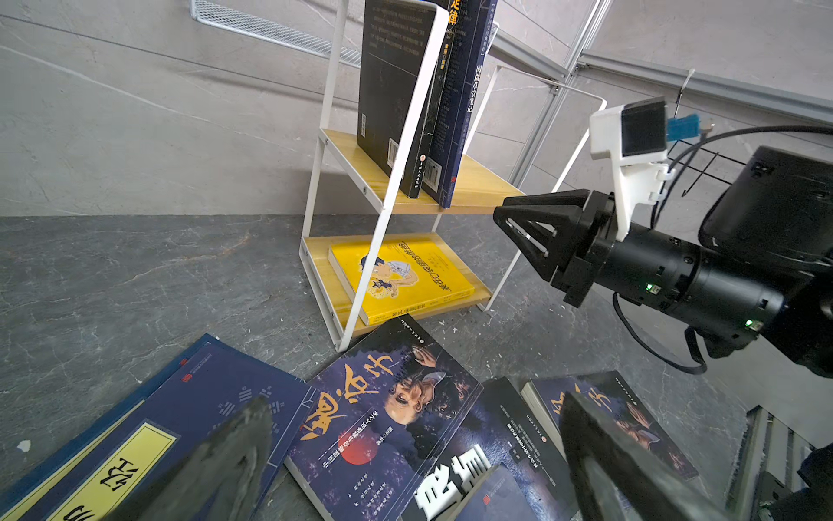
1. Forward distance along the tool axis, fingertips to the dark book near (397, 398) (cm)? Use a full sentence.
The along-axis distance from the fingertips to the dark book near (397, 398) works out to 15.8 centimetres.
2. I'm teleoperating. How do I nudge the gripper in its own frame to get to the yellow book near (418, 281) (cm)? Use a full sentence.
In the end effector's own frame, reaching the yellow book near (418, 281) takes a move of 0.4 centimetres to the right, 16.5 centimetres down and 33.5 centimetres forward.
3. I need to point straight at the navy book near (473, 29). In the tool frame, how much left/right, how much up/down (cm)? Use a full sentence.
In the gripper frame, pointing the fingers straight at the navy book near (473, 29) calls for a shift of 4.7 centimetres to the right and 13.0 centimetres up.
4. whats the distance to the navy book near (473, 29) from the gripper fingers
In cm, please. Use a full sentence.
Distance from the claw tips to the navy book near (473, 29) is estimated at 26.4 centimetres.
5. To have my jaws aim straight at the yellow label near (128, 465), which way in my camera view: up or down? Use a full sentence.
In the camera picture, the jaws need to travel toward the yellow label near (128, 465) by going down.
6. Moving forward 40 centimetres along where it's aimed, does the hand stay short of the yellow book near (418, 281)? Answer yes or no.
no
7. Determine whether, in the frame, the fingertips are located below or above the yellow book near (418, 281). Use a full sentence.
In the frame, the fingertips are below the yellow book near (418, 281).
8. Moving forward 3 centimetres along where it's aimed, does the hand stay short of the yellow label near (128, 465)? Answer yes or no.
yes
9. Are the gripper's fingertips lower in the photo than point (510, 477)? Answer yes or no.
No.
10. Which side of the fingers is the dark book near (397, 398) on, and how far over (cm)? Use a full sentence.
The arm's lateral step to align the jaws with the dark book near (397, 398) is 2.0 centimetres to the left.
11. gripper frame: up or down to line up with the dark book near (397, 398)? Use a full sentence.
For pointing at the dark book near (397, 398), the required vertical shift in the tool frame is down.
